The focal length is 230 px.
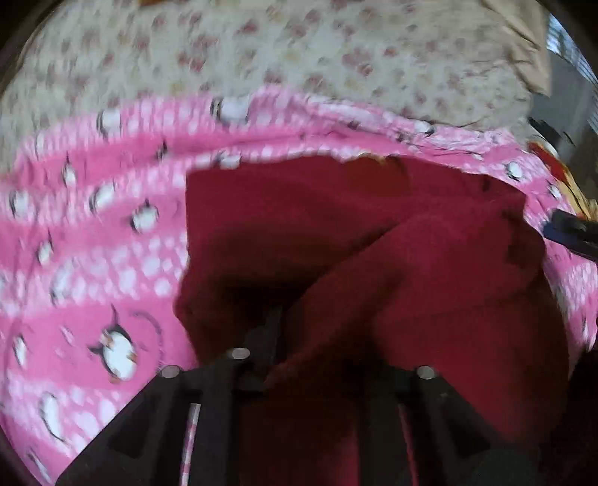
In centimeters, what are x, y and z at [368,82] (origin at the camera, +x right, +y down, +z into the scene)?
(10.9, -26.3, 27.8)

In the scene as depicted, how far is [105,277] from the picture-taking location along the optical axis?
14.5 cm

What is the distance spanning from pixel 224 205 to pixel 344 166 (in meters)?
0.147

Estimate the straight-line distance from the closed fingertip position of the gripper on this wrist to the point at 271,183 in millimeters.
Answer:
98

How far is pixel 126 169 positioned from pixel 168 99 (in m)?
0.114

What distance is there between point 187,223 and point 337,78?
0.293 meters

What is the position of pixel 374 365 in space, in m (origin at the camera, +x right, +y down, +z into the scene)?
(0.028, 0.042, 0.075)

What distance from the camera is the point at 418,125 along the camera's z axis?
306mm

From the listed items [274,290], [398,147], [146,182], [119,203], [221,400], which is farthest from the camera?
[398,147]

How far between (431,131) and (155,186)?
1.424ft

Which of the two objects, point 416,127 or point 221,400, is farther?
point 416,127

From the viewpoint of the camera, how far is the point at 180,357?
118mm

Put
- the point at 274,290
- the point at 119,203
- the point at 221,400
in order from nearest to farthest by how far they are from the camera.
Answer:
the point at 221,400 < the point at 274,290 < the point at 119,203

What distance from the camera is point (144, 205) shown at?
20.7cm

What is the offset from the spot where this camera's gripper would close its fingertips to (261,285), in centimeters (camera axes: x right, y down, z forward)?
(-2.1, -1.6, -0.3)

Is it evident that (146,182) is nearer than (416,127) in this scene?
Yes

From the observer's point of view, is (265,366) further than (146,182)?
No

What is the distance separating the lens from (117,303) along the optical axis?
0.437ft

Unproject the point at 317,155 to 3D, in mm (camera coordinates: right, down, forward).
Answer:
(22, -112, 255)

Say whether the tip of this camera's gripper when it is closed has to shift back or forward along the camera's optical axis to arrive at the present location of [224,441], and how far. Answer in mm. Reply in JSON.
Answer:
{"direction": "back", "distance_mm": 90}

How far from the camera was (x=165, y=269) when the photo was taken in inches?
6.20

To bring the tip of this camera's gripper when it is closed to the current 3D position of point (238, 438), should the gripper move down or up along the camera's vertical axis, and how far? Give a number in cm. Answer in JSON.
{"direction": "down", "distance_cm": 1.7}

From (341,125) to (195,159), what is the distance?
20.2 cm

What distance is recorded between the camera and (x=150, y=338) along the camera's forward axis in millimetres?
122

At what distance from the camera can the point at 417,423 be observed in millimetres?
51

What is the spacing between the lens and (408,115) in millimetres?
299

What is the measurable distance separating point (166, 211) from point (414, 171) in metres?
0.296
